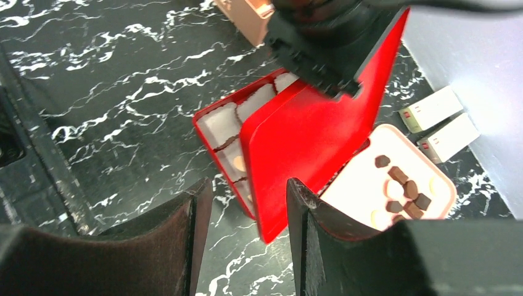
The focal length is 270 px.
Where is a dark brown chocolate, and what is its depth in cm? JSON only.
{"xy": [396, 174], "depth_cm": 51.6}
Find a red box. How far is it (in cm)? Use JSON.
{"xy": [306, 132], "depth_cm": 25.0}
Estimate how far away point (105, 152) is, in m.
0.446
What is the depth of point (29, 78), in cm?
44.6
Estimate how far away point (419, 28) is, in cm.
55.4
